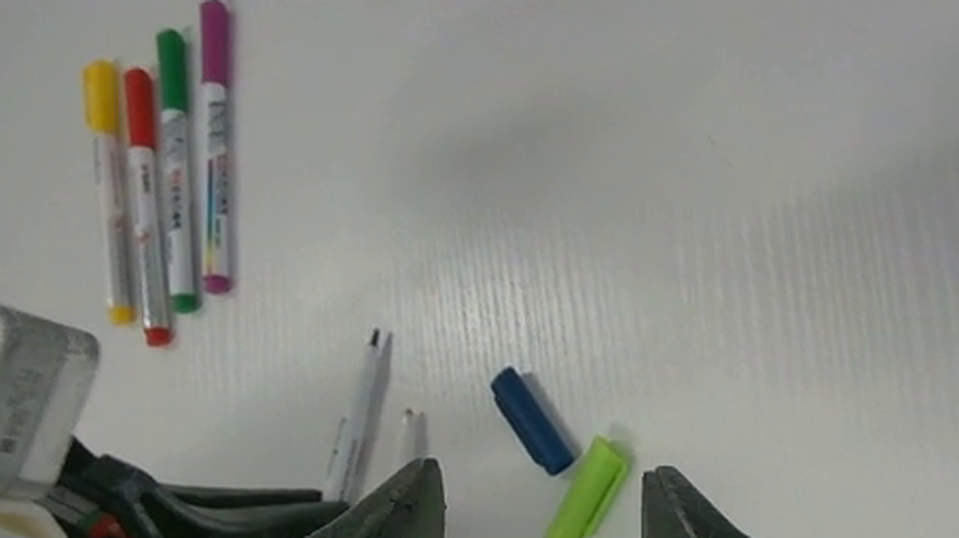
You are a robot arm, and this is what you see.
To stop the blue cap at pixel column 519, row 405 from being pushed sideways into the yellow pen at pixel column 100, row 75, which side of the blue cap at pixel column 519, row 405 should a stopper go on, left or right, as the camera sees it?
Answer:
Left
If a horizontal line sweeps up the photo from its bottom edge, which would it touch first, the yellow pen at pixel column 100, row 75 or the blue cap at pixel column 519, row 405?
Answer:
The blue cap
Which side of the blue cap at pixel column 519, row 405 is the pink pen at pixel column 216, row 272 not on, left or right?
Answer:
Right
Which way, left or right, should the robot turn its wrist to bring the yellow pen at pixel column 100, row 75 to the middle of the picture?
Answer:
Left
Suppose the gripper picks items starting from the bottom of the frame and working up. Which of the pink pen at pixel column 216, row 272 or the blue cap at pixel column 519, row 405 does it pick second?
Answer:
The pink pen
